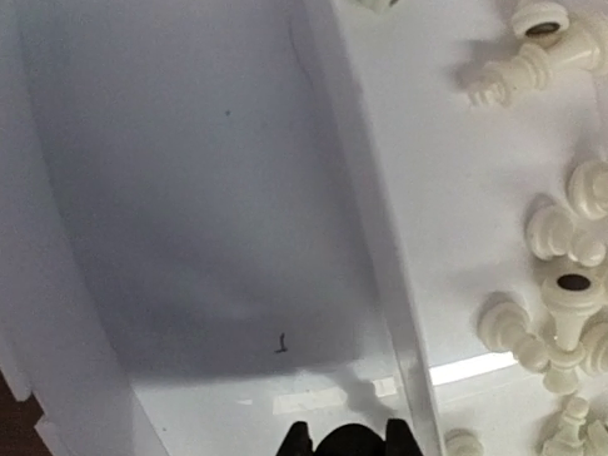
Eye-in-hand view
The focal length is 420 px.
Input: I want to know how far the surface at x=58, y=231 is from the camera. In cm, please.
Output: 9.9
Input: Tell me how far into the scene the surface at x=344, y=414 sits, measured from the camera. In cm, please.
Output: 11.5
Input: Depth estimate for the surface at x=106, y=278, please. In cm, please.
Output: 10.4
Input: Using depth, how far is the surface at x=295, y=75 from the surface at x=106, y=278 (cm)?
Output: 7.1
Input: Need depth of the surface at x=277, y=163 from the camera. In cm, please.
Output: 10.0
Input: Need depth of the surface at x=383, y=94 from the camera. In cm, please.
Output: 9.7
Input: Give the 3D distance separating the surface at x=383, y=94 and the surface at x=58, y=231. In cm, please.
Output: 9.1
Input: I want to know how far the surface at x=277, y=163 is from the surface at x=179, y=277. In cm, please.
Output: 3.8
